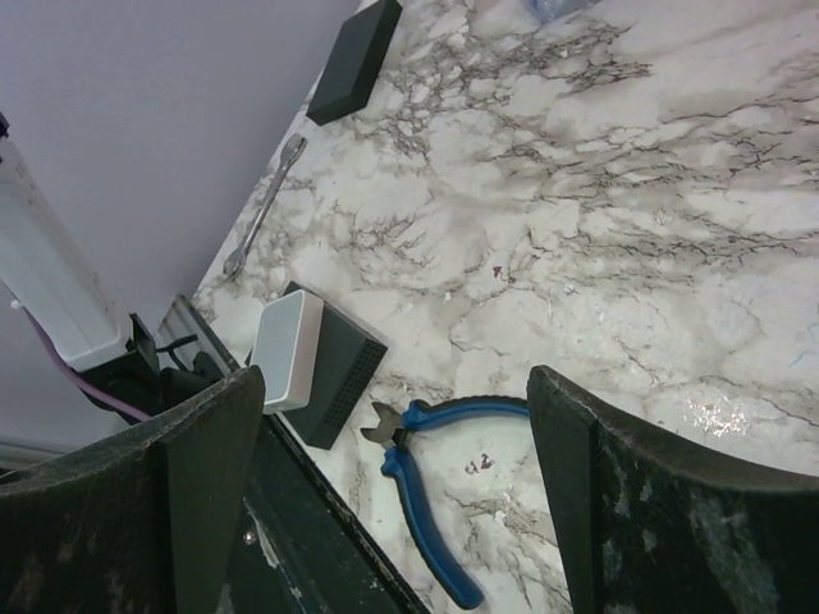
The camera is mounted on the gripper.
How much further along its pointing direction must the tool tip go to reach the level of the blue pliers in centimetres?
~8.2 centimetres
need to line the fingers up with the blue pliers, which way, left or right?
Right
